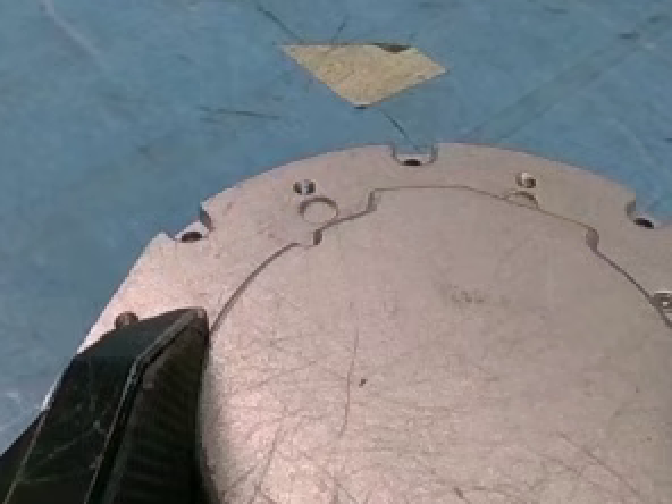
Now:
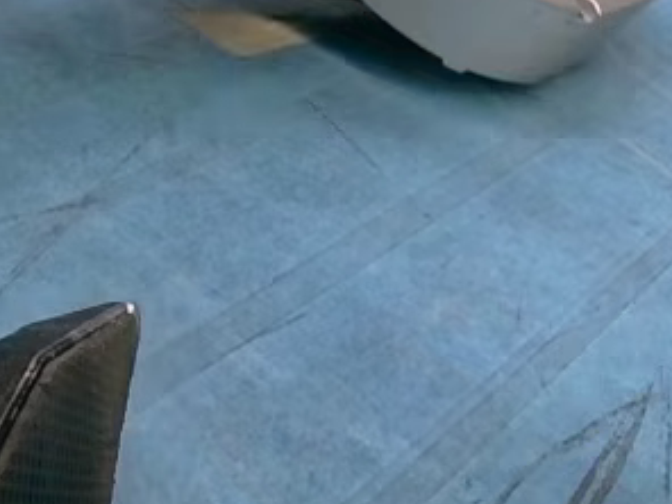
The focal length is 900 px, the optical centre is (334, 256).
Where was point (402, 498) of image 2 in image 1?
out of view
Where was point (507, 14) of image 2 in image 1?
moved
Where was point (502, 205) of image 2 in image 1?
hidden
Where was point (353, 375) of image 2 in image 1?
out of view
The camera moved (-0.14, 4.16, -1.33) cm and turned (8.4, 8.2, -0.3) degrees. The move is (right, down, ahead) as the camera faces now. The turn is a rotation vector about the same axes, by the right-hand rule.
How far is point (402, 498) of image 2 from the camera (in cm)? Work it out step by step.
Same point in image 1: out of view, so can't triangulate
Estimated depth ≈ 12.8 cm
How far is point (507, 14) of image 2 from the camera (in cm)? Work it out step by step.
Same point in image 1: it moved, so can't triangulate
Estimated depth ≈ 19.2 cm
